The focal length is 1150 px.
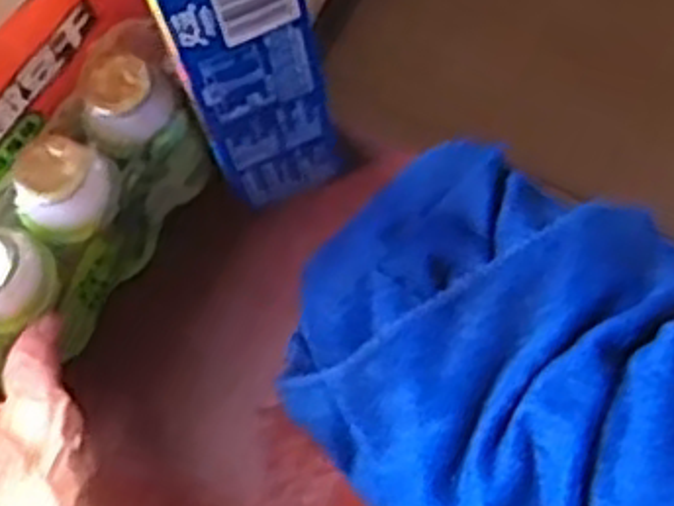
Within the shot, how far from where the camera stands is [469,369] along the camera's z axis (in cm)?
47.5

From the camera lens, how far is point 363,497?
49.1 cm

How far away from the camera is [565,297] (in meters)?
0.48

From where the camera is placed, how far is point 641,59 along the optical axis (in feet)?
5.60

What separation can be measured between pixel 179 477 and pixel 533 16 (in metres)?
1.28

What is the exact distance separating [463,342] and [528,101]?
3.993 feet

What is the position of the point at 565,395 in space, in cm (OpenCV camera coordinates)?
(9.0, 5.6, 45.5)

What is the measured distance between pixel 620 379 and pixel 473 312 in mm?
65

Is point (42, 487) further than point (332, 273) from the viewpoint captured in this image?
No

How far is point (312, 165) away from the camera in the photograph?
1.704 feet

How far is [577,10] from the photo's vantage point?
5.477 feet

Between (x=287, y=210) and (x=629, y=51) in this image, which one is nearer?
(x=287, y=210)

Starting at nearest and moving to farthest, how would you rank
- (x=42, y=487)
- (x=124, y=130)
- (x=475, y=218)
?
(x=42, y=487)
(x=124, y=130)
(x=475, y=218)

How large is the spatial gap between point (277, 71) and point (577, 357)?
165mm

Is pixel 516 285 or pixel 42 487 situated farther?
pixel 516 285

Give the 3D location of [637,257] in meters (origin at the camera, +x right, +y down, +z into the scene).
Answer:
(0.130, 0.002, 0.494)

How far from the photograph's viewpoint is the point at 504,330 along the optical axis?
48.0 cm

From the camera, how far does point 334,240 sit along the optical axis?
20.12 inches

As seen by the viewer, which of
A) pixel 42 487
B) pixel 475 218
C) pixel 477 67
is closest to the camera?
pixel 42 487

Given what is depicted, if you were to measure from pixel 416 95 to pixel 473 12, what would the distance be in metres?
0.16

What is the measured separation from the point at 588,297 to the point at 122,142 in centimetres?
20.4

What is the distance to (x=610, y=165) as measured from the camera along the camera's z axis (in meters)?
1.71

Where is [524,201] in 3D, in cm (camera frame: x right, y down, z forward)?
(8.6, -2.4, 52.2)
